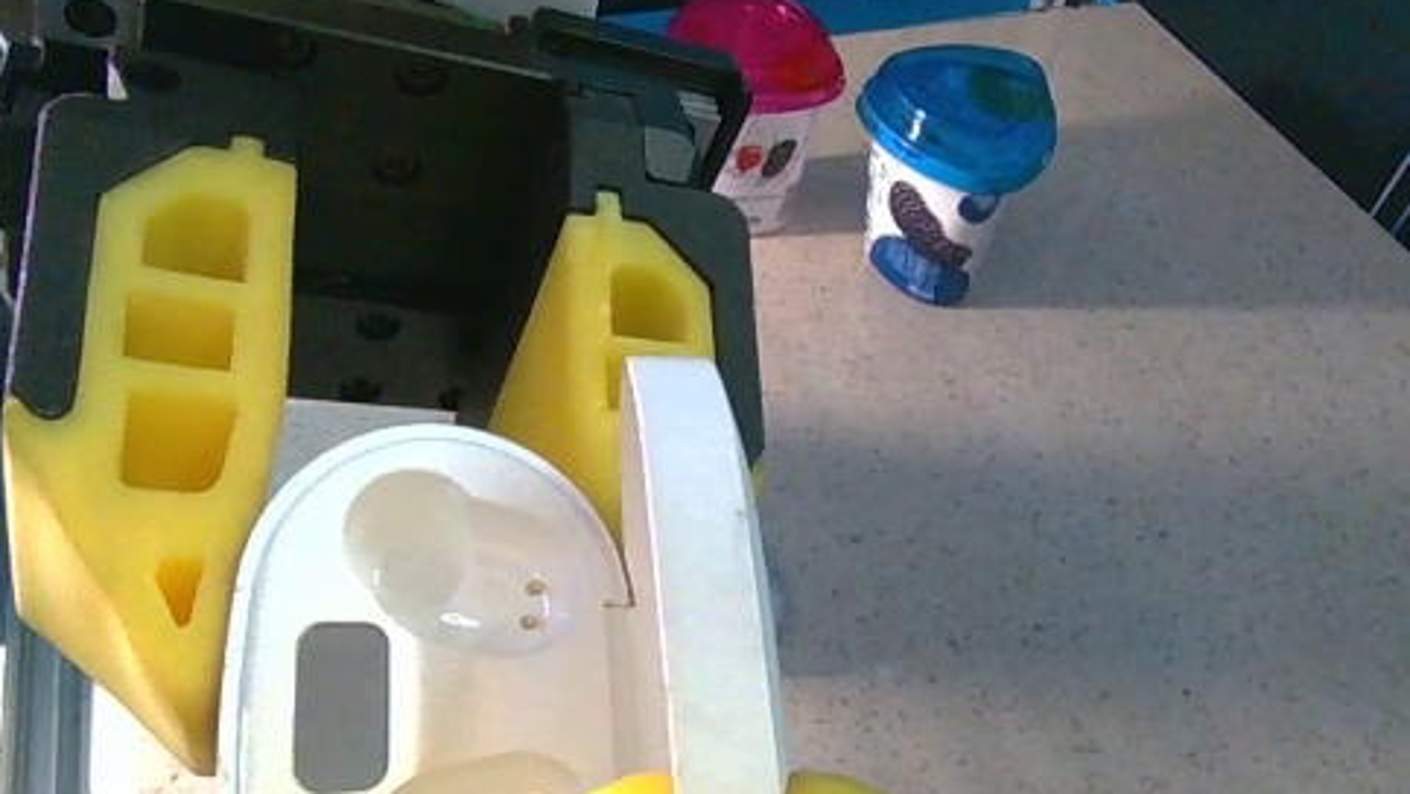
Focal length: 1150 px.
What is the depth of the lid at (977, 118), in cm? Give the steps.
True size ~ 9.4 cm
Endpoints: (859, 118), (1055, 118)
Apparent size = 1055 - 859 = 196 px
Depth = focal length * true size / apparent size = 1150 * 9.4 / 196 = 55.2 cm
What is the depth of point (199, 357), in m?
0.122
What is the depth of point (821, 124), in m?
0.715
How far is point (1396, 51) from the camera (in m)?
0.660
